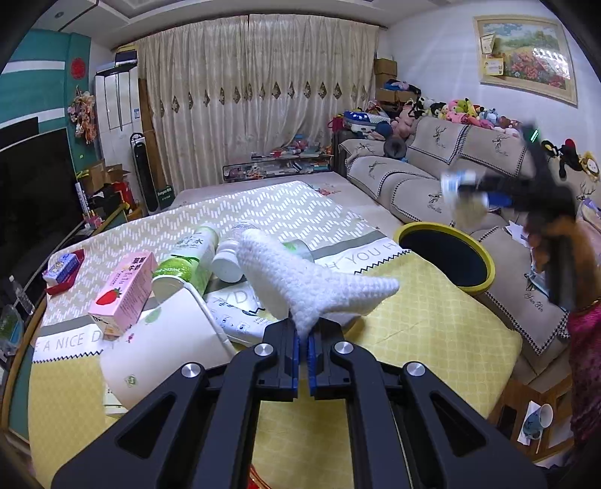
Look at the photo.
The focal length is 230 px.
Input: What distance separates point (191, 179) from the pink strawberry carton at (124, 293)?
Output: approximately 2.835 metres
Input: What distance separates the sofa at (413, 188) from the camera?
Output: approximately 1.365 metres
Input: What is the distance between the camera and the white knitted cloth at (301, 282)?
Output: approximately 0.111 metres
Input: Given 0.18 metres, is the bin at (485, 260) nearer the camera than that? Yes or no?
Output: no
Input: Say how much deeper the pink strawberry carton at (124, 293) sits than the white paper cup at (158, 354).
Output: approximately 0.091 metres
Input: From where this photo was taken, how far away is point (183, 324)?
Output: approximately 0.122 metres
Input: Estimate the real-world distance between the bin at (485, 260) and the white knitted cloth at (301, 282).
Output: approximately 0.496 metres
Input: Roughly how far is the green drink bottle at (188, 260) from the white paper cup at (158, 354) in the actual scene?
Output: approximately 0.127 metres
